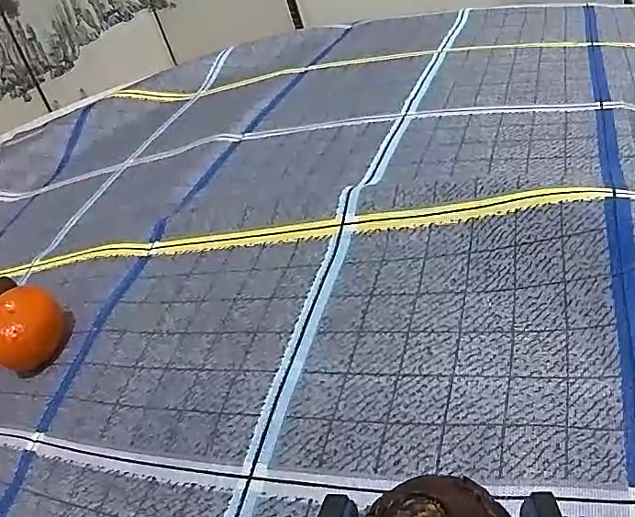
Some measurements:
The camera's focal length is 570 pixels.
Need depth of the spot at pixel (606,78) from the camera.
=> 10.9 in
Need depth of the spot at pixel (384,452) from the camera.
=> 5.5 in
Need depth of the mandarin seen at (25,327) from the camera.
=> 8.6 in
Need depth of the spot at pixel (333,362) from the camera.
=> 6.8 in
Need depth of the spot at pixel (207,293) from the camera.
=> 8.8 in
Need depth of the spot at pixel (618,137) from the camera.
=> 8.9 in
